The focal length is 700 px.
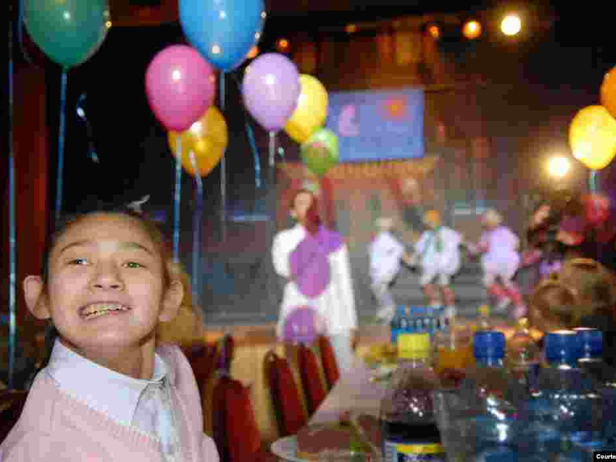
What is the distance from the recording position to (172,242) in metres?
7.12

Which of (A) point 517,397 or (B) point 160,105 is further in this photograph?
(B) point 160,105

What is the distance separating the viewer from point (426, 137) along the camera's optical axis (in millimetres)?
7200

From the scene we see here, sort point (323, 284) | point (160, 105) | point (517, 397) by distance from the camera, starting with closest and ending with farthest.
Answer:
1. point (517, 397)
2. point (160, 105)
3. point (323, 284)

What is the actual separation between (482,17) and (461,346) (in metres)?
5.16

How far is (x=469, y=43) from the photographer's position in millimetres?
7286

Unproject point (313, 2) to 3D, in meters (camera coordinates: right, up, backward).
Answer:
(0.05, 2.10, -6.42)

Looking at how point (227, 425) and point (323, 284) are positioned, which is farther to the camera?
point (323, 284)

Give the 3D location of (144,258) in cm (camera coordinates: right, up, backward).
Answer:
(-18, -3, -79)

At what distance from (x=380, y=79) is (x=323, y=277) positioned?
222cm

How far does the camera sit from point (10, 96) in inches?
246

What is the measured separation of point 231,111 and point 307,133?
259 cm

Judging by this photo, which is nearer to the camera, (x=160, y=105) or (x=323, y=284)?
(x=160, y=105)

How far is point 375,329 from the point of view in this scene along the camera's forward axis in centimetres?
691

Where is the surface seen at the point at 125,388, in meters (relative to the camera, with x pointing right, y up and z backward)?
(-0.20, -0.17, -0.77)

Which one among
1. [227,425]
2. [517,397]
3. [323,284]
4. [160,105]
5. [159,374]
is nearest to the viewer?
[159,374]

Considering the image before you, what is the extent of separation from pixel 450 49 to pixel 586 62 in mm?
1376

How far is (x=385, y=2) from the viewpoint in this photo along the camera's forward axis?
21.3 ft

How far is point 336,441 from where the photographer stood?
1.25m

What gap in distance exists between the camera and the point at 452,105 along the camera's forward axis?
7.24 metres

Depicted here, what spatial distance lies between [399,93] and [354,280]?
200 centimetres

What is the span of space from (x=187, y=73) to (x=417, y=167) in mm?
3842

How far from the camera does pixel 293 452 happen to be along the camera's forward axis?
4.12ft
